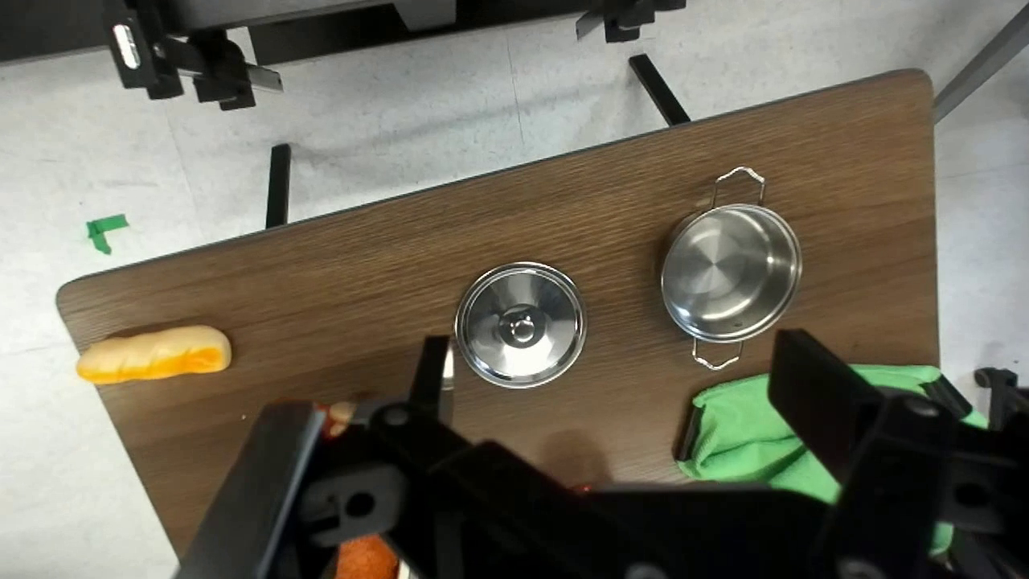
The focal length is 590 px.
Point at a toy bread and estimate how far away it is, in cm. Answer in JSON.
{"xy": [153, 355], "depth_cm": 41.4}
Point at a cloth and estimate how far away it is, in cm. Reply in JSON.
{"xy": [744, 427], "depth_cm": 47.9}
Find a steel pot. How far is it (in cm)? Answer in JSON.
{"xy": [731, 274], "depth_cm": 44.6}
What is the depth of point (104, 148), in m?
1.062
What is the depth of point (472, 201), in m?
0.424
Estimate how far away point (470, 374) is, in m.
0.454
